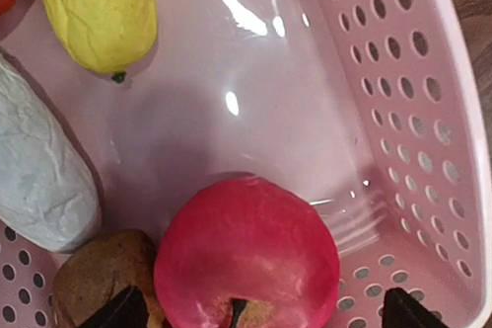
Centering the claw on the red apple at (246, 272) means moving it 6 millimetres to the left and 3 millimetres up.
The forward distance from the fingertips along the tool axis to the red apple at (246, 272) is 13 millimetres.
